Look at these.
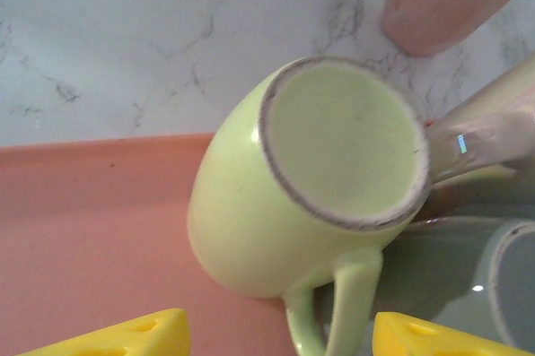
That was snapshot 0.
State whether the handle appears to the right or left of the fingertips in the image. right
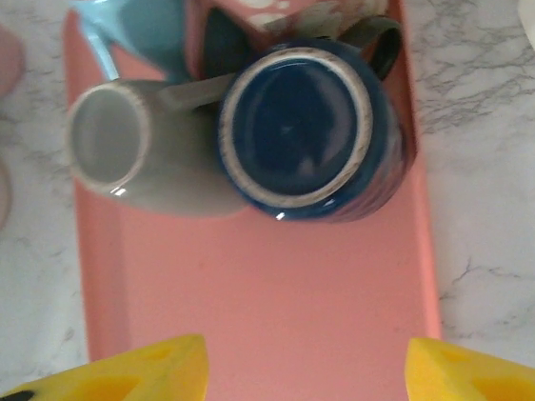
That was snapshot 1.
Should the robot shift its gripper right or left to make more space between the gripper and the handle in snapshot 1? left
